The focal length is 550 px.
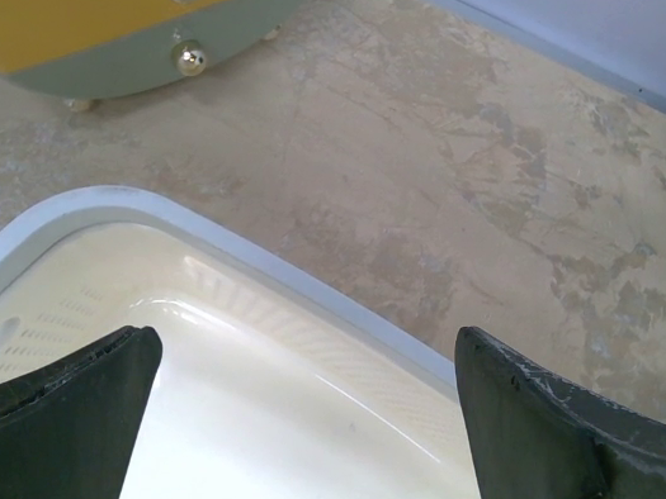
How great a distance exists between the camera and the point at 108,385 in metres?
0.12

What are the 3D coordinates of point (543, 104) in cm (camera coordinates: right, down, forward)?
(19.1, -13.2, 49.4)

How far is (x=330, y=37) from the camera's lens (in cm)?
45.9

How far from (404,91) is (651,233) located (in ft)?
0.85

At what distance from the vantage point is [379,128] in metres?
0.45

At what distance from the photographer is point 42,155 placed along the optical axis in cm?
39.0

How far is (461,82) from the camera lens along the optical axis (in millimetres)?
479

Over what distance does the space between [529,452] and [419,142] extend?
0.39m

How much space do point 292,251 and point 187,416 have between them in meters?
0.14

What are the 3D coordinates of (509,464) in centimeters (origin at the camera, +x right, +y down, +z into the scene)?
(3.4, 4.1, 10.5)

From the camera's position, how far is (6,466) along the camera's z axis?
80 millimetres

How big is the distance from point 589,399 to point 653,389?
1.463 feet

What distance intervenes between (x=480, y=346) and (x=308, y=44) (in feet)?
1.26

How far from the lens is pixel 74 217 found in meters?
0.19

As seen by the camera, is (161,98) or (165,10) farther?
(161,98)

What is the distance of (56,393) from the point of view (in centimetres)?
9.4

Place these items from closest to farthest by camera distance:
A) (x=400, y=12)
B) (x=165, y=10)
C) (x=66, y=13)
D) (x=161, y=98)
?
(x=66, y=13) < (x=165, y=10) < (x=161, y=98) < (x=400, y=12)

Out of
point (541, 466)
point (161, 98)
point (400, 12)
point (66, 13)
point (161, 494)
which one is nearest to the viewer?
point (541, 466)

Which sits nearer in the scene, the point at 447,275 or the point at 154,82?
the point at 154,82

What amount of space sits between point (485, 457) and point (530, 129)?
1.381ft

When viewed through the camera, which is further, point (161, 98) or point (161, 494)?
point (161, 98)

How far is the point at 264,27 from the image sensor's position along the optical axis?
0.39 meters

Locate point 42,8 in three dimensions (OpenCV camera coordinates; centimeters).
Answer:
(-14.5, -12.0, 26.9)
